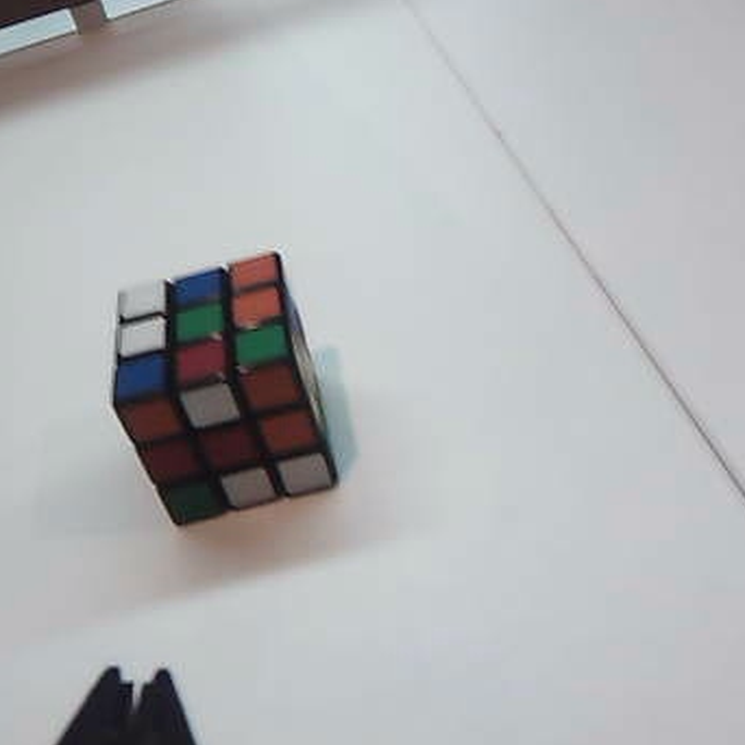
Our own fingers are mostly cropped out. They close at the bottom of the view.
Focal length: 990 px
Operator: The cube @ (214, 397) within 9 cm of the fingers' ends? True or false?
Robot: false
